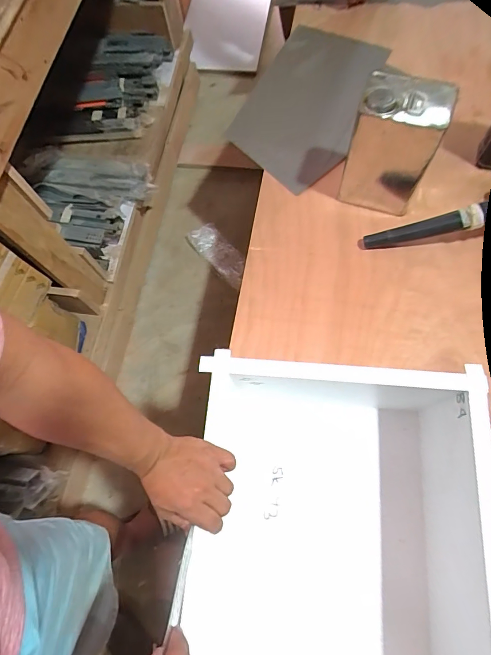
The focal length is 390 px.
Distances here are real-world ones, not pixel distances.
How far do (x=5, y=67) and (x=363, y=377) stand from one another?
2.633 feet

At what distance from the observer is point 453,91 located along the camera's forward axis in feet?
2.10

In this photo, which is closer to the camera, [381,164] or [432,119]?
[432,119]

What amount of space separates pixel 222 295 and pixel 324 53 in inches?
29.14

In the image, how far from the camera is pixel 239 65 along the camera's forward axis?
5.263 ft

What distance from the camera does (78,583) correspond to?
49.6 cm

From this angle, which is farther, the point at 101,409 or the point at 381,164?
the point at 381,164

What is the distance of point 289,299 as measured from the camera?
81.1 centimetres

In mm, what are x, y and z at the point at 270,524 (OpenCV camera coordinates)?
(43, 336, 659)

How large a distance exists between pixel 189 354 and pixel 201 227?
0.48 meters

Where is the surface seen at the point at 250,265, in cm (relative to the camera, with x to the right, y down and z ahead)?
(1.1, -13.4, 84.0)

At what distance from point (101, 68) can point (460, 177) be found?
3.815 feet

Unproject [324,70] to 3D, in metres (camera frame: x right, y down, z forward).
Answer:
(0.218, -0.711, 1.065)

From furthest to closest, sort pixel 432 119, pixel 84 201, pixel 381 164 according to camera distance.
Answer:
1. pixel 84 201
2. pixel 381 164
3. pixel 432 119

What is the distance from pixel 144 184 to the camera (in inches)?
46.94

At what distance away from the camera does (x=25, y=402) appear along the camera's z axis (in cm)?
33.2

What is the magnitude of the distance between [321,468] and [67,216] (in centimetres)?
95.3

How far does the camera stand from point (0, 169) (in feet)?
2.25

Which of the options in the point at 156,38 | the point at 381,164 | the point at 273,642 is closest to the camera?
the point at 273,642

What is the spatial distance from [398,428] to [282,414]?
0.22 metres

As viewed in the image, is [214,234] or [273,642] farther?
[214,234]

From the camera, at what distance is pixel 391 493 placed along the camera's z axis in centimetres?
71.3

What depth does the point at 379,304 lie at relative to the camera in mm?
800
